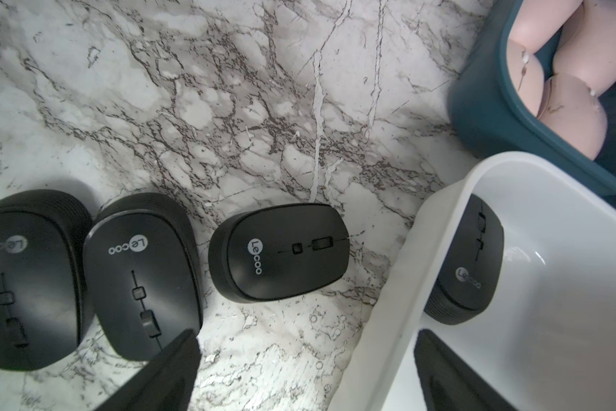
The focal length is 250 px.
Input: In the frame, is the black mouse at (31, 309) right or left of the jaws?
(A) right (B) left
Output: (B) left
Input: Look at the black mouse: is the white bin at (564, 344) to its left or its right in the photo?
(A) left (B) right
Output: (B) right
